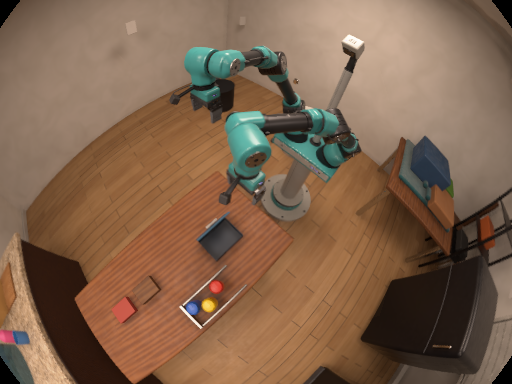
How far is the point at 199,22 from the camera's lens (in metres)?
2.006

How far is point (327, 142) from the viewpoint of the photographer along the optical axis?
605 millimetres

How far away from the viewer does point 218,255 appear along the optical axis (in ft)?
2.716

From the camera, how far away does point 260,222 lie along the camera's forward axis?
3.078 ft

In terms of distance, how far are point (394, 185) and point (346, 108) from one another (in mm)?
1437

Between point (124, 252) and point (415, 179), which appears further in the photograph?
point (415, 179)

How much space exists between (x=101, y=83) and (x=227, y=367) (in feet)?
12.008

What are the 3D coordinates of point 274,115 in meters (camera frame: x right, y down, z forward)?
(0.048, -0.200, 0.448)

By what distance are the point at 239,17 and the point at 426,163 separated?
3.467 metres

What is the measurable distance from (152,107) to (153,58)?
83.7 cm

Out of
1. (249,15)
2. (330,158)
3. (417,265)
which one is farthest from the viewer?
(249,15)

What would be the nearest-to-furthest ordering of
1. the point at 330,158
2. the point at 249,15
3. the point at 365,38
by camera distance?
the point at 330,158
the point at 365,38
the point at 249,15

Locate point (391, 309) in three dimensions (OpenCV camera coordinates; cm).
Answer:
(130.5, 113.2, 116.0)

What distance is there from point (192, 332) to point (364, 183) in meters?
2.435

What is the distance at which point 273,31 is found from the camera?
203.4cm

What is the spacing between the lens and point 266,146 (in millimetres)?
370

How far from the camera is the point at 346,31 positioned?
55.85 inches

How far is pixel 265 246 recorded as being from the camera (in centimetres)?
87.9

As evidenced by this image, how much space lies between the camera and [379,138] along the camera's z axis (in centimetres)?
211.0

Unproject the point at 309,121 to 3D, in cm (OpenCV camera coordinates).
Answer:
(15.1, -19.9, 47.7)

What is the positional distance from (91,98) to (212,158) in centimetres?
212.5

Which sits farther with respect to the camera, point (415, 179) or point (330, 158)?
point (415, 179)

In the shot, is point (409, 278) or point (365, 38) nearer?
point (409, 278)
